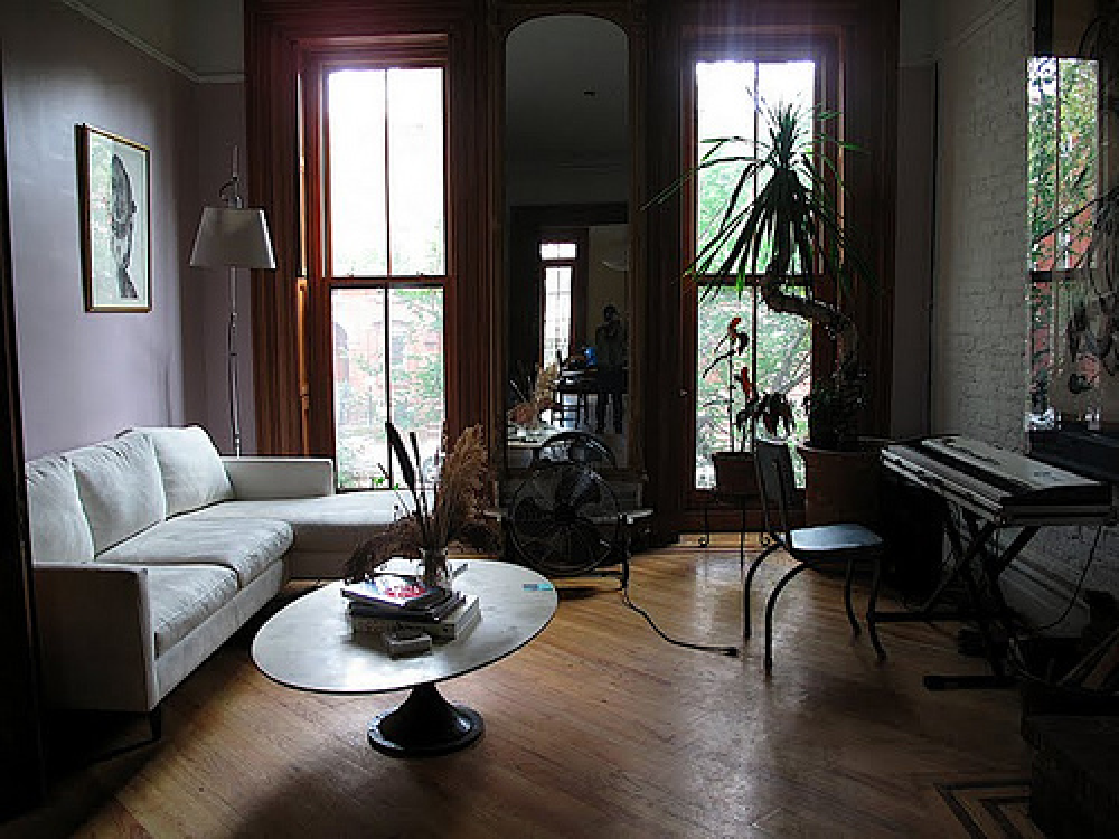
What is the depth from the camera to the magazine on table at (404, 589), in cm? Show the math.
Opposite edges: (343, 586), (450, 598)
Actual size across the line of sight ≈ 31.7 cm
Size in the image = √((450 − 343)² + (598 − 586)²) = 108 px
Focal length ≈ 1000 px
Depth = focal length × actual size / size in the image = 1000 × 31.7 / 108 = 293.5 cm
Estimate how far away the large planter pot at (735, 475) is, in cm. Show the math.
Opposite edges: (733, 451), (733, 499)
Actual size across the line of sight ≈ 24.1 cm
Size in the image = 499 − 451 = 48 px
Depth = focal length × actual size / size in the image = 1000 × 24.1 / 48 = 502.1 cm
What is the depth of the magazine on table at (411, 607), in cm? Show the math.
Opposite edges: (346, 604), (465, 601)
Actual size across the line of sight ≈ 34.1 cm
Size in the image = √((465 − 346)² + (604 − 601)²) = 119 px
Depth = focal length × actual size / size in the image = 1000 × 34.1 / 119 = 286.6 cm
